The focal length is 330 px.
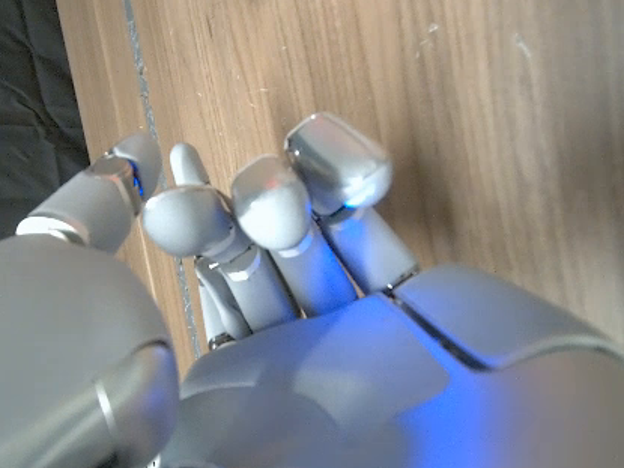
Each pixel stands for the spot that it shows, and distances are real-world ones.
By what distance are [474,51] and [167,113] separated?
0.27 meters

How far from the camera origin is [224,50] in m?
0.24

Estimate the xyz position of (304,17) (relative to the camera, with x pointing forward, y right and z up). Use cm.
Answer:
(19.7, -0.6, 11.4)

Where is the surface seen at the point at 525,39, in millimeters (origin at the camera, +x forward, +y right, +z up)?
(140, 74, 64)

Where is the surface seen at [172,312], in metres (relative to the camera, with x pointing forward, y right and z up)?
(0.388, -0.174, -0.090)

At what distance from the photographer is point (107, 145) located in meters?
0.44

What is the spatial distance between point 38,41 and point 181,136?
419 millimetres

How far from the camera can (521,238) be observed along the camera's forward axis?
0.15 metres

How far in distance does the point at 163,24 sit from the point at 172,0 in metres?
0.02

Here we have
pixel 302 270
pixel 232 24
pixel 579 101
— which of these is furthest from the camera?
pixel 232 24

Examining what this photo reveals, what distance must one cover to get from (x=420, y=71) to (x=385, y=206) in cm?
5.9

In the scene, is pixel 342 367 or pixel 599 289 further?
pixel 599 289

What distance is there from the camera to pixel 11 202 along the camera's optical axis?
44.3cm

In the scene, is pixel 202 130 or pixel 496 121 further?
pixel 202 130

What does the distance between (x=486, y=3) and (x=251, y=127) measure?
0.474 feet

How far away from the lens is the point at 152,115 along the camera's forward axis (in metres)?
0.33

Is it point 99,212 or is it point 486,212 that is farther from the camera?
point 486,212

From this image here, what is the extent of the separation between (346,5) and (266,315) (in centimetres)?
15.5

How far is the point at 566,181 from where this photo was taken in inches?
5.54

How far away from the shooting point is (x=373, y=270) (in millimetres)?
95

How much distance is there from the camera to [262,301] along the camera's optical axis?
99 mm

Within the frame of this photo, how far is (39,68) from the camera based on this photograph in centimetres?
47.5

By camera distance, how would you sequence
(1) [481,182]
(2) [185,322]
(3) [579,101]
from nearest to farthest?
(3) [579,101] → (1) [481,182] → (2) [185,322]
